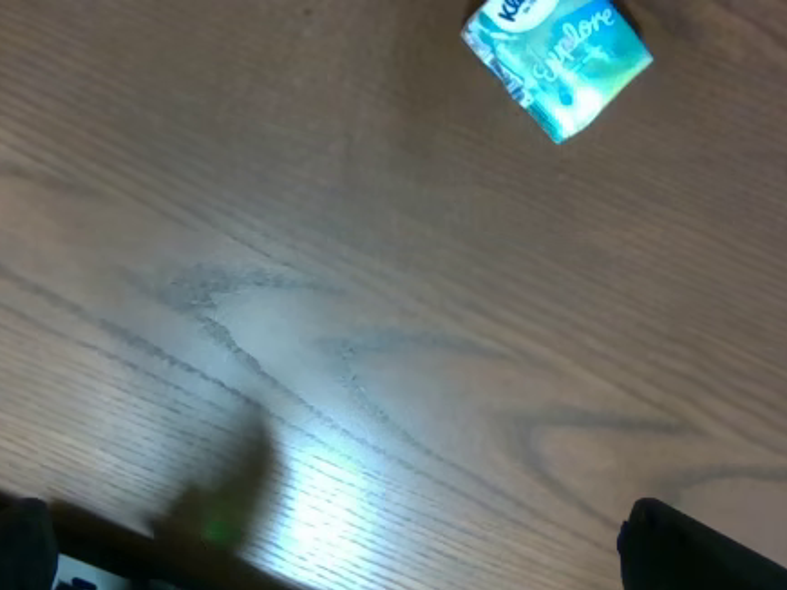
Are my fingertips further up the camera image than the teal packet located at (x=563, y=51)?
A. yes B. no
B.
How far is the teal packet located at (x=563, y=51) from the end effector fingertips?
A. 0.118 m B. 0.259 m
B.
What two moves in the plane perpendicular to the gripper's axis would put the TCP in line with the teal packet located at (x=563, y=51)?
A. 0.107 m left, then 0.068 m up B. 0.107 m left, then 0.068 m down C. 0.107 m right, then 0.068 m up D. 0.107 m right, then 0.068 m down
C.
